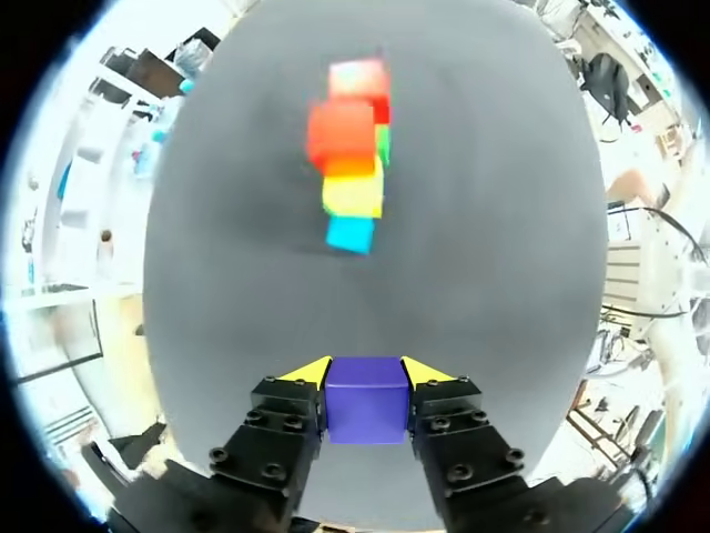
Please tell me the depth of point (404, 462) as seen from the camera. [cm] Looks like 21.9 cm.
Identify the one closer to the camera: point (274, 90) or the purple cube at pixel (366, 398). Pretty sure it's the purple cube at pixel (366, 398).
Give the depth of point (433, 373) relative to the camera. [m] 0.088 m from the camera.
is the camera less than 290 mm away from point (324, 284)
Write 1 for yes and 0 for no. 1
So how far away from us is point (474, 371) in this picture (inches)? 8.2 in from the camera.
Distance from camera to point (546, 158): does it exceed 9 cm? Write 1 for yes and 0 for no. 1
